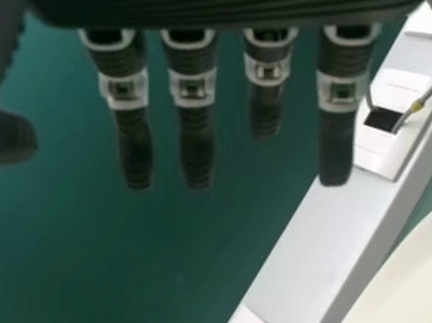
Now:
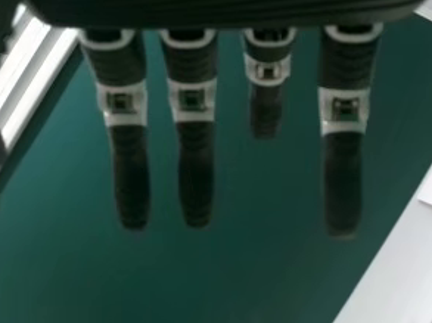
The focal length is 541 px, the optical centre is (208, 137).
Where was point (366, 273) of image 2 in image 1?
[285, 230]
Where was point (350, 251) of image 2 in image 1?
[269, 209]
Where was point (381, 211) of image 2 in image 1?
[298, 170]
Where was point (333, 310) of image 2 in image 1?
[255, 267]
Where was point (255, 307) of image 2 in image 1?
[178, 266]
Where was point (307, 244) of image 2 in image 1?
[227, 202]
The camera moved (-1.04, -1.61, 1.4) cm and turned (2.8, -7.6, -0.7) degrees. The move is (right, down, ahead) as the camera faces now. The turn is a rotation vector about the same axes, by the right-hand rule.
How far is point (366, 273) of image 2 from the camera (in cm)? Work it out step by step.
Same point in image 1: (285, 230)
Lens distortion: too large to triangulate
Depth by eye ≈ 62.0 cm
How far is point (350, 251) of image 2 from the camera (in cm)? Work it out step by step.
Same point in image 1: (269, 209)
Lens distortion: too large to triangulate
Depth by eye ≈ 65.1 cm
